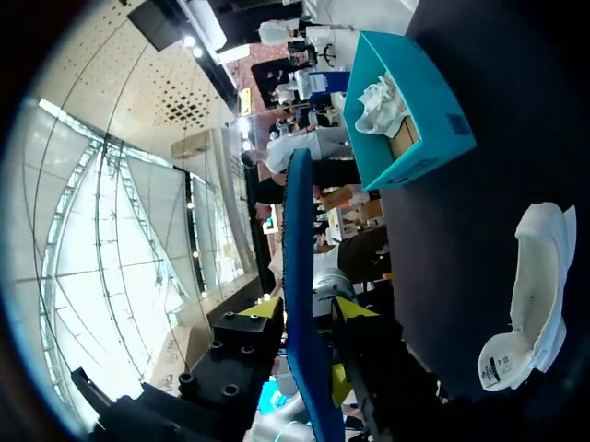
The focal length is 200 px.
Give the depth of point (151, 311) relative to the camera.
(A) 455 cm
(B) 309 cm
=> B
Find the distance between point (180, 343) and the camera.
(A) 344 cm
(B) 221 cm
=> A
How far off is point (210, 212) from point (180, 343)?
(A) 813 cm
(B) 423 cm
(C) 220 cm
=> B
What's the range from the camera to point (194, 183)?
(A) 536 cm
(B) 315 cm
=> A
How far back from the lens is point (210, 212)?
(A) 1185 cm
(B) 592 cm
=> B
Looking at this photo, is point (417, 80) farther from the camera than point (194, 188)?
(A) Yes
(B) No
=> B
